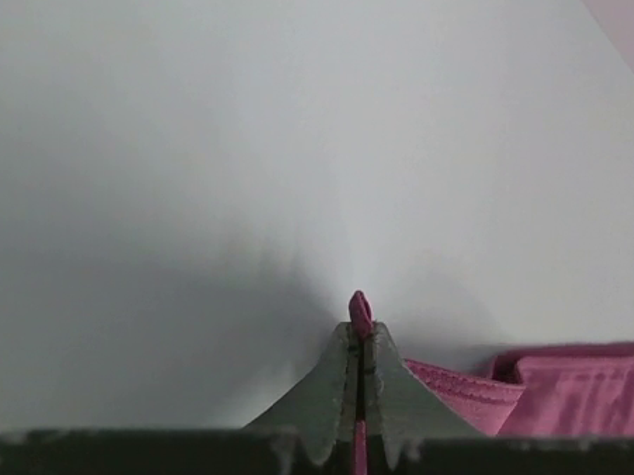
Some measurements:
How much distance separates the camera from the spot at (27, 238)? Give it in centimetres. Reply in plain English.

The camera's distance to the spot at (27, 238) comes out to 10.1 centimeters.

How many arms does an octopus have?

An octopus has eight arms.

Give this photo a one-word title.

Pinch

From where the camera is, is the napkin at (602, 392) the more distant one compared to the spot at (374, 271)? (Y/N)

Y

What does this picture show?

A gripper's two fingers are pinching part of a dark pink piece of fabric against a plain, pale surface with soft shadows.

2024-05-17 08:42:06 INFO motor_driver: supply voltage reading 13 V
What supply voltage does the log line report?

The log line reports a supply voltage of 13 V.

At what distance from the camera does the spot at (103, 135) appear? Give it in centimetres. Reply in plain English.

From the lens, the spot at (103, 135) is about 11.0 centimeters away.

Between the napkin at (602, 392) and the spot at (27, 238), what's the distance? Give it in centimetres. Reply in plain English.

The straight-line distance between the napkin at (602, 392) and the spot at (27, 238) is 29.3 centimeters.

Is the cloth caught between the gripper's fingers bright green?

No, the cloth is a dark pink colour.

